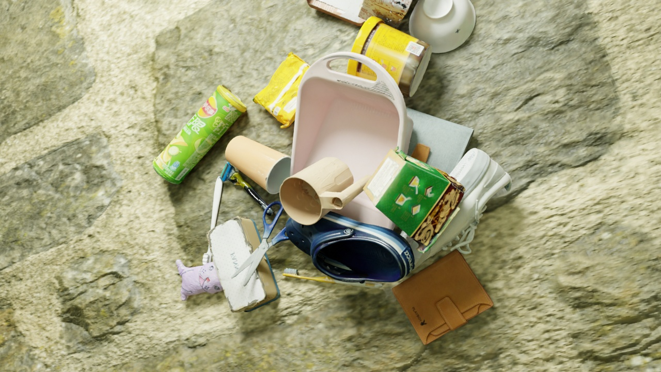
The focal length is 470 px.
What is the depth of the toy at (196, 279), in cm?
92.5
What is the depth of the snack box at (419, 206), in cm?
71.2
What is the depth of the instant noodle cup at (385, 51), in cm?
82.2
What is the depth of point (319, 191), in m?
0.731
